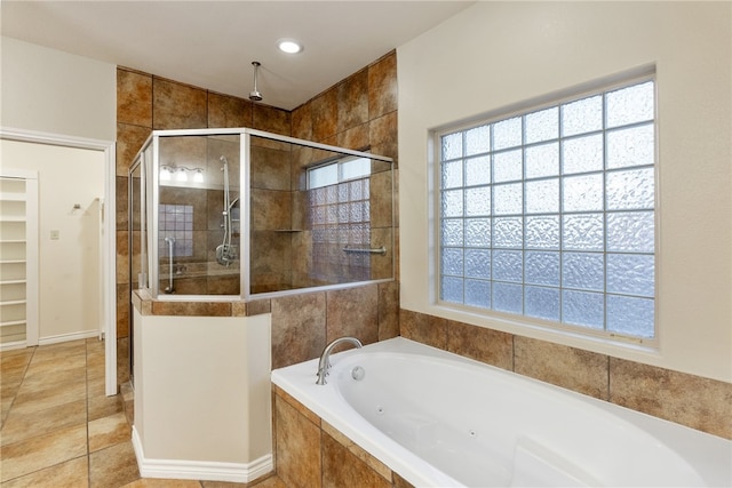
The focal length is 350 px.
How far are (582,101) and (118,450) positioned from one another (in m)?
3.18

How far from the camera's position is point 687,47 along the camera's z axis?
1.35 meters

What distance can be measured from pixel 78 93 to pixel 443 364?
3177 millimetres

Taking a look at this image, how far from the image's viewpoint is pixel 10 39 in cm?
238

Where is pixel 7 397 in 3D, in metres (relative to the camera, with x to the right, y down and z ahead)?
(-2.74, 1.17, 2.71)

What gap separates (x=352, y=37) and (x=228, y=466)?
8.83 feet

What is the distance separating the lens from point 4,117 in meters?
2.35

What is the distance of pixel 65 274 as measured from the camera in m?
4.16

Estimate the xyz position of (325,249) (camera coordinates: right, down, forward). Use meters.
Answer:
(-0.30, 0.04, 2.58)

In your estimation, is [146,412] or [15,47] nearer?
[146,412]

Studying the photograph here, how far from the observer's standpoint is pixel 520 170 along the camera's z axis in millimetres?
1988

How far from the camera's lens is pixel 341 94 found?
119 inches

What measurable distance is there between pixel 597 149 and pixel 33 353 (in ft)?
17.2

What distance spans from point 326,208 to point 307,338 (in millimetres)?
1005

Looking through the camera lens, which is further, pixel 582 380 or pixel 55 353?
pixel 55 353

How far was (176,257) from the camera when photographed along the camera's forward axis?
84.0 inches

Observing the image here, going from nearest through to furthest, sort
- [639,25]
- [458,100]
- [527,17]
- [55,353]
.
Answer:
[639,25] → [527,17] → [458,100] → [55,353]

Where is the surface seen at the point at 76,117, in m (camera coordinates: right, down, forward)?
(-2.12, -0.93, 2.59)

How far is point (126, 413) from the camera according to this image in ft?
8.11

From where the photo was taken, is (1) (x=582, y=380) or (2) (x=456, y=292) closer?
(1) (x=582, y=380)

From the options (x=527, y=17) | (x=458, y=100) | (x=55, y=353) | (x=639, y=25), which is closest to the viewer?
(x=639, y=25)

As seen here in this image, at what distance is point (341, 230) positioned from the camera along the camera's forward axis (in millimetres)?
2627

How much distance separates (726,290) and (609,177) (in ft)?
2.04
